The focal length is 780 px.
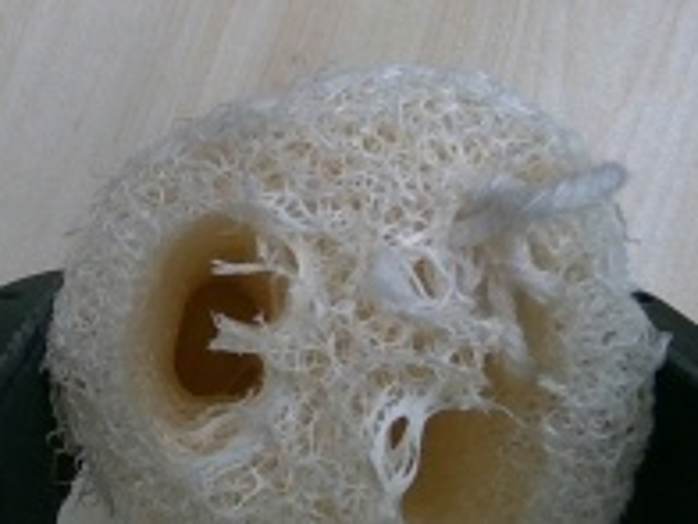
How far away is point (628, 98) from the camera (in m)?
0.171

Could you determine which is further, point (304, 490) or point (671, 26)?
point (671, 26)

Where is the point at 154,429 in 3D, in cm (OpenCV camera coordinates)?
(-1.7, 1.5, 6.8)

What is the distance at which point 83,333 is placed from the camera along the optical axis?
0.070 m

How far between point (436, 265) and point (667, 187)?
116 millimetres

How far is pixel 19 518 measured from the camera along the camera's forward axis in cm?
7.1

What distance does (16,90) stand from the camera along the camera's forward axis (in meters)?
0.156

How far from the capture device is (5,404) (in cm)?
6.7

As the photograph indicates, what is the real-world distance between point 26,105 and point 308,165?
0.367 feet

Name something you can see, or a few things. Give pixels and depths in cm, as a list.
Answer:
- loofah sponge (354,358): 6.7 cm

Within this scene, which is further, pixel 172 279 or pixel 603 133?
pixel 603 133

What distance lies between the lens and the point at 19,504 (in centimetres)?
7.1

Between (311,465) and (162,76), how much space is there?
0.115 m

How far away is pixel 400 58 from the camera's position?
0.167 m

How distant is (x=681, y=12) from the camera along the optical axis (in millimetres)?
175

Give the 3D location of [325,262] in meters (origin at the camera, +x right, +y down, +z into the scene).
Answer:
(-0.002, 0.000, 0.067)
